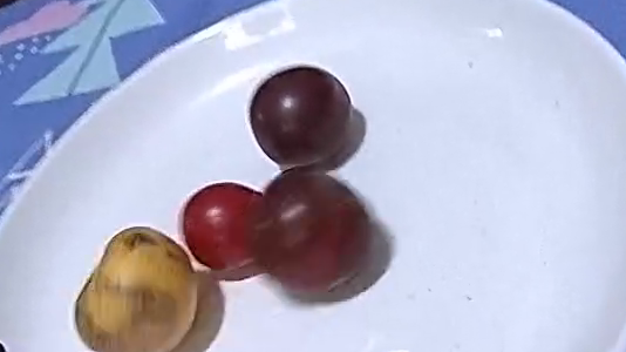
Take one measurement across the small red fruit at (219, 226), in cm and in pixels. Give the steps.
True size ≈ 3.2 cm
Edges: (214, 273), (224, 182)
Size in pixels = sqrt((224 - 214)^2 + (273 - 182)^2) = 92 px
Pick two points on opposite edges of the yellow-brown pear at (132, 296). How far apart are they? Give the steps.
True size ≈ 3.8 cm
Edges: (91, 273), (194, 331)
Size in pixels = sqrt((194 - 91)^2 + (331 - 273)^2) = 118 px
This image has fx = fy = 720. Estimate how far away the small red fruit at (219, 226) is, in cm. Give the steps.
Depth = focal length * true size / size in pixels = 720 * 3.2 / 92 = 25.0 cm
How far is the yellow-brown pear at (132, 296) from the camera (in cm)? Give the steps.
Depth = focal length * true size / size in pixels = 720 * 3.8 / 118 = 23.2 cm
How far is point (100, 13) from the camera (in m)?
0.477
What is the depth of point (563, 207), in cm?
21.6
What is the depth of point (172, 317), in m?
0.226
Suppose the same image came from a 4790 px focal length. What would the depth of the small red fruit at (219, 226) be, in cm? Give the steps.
Depth = focal length * true size / size in pixels = 4790 * 3.2 / 92 = 166.6 cm
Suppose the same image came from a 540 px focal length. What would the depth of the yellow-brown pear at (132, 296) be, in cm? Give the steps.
Depth = focal length * true size / size in pixels = 540 * 3.8 / 118 = 17.4 cm
